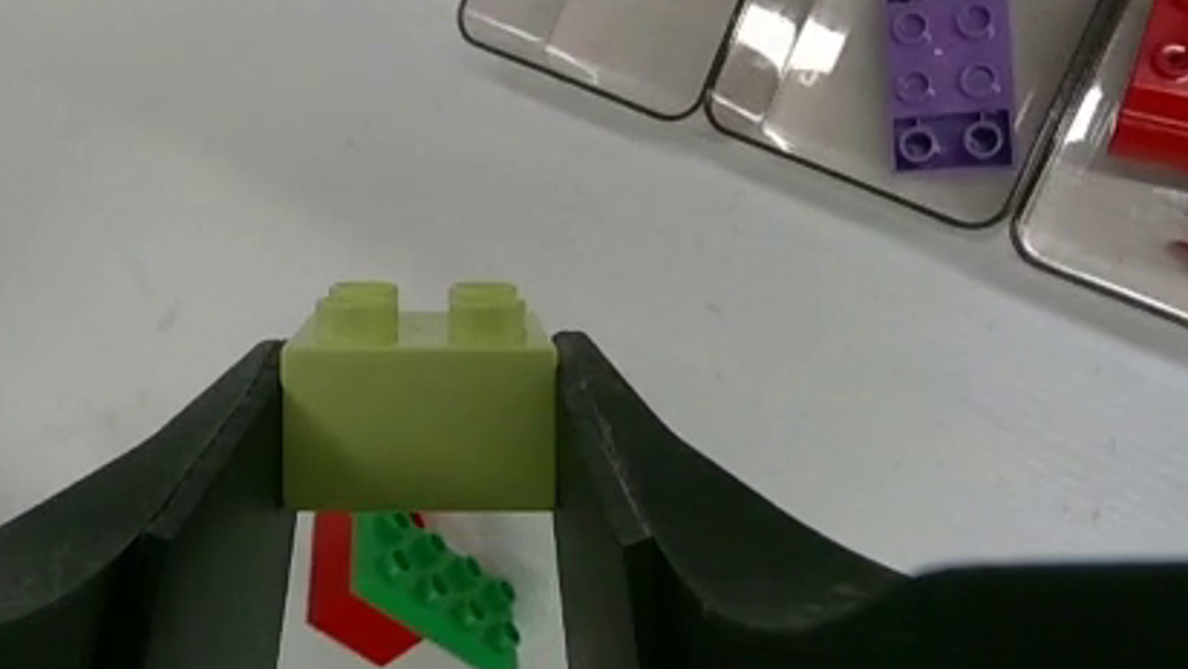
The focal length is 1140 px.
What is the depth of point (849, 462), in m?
0.331
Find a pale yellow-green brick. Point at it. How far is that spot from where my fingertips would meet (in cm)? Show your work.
Where the fingertips would meet: at (427, 360), depth: about 14.9 cm
Pale yellow-green brick: at (419, 393), depth: about 13.1 cm
Ahead = object depth - fingertip depth = 13.1 - 14.9 = -1.8 cm
Right of the fingertips: about 0.0 cm
Down from the fingertips: about 0.2 cm
Straight-line distance = sqrt(ahead^2 + right^2 + down^2) = sqrt((-1.8)^2 + 0.0^2 + 0.2^2) = 1.8 cm
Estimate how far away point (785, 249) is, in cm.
34.2
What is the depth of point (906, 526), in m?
0.323
